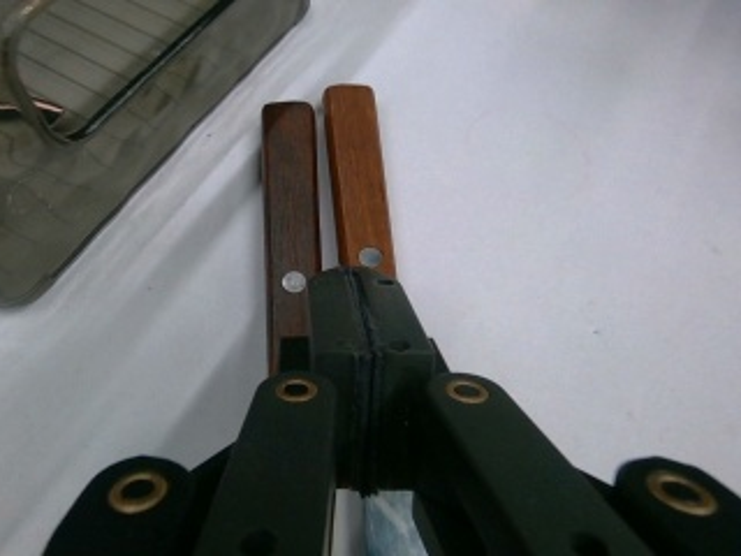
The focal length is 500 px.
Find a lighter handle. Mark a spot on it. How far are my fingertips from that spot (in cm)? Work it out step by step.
Where the fingertips would meet: at (348, 311), depth ≈ 11.4 cm
Lighter handle: at (360, 174), depth ≈ 14.2 cm
Ahead = object depth - fingertip depth = 14.2 - 11.4 = 2.8 cm
Right of the fingertips ≈ 0.6 cm
Down from the fingertips ≈ -3.7 cm
Total distance = sqrt(ahead^2 + right^2 + down^2) = sqrt(2.8^2 + 0.6^2 + (-3.7)^2) = 4.7 cm
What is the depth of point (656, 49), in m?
0.18
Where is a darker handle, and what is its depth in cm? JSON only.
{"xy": [288, 195], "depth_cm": 13.7}
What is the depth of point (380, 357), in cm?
7.4
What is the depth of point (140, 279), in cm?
13.7
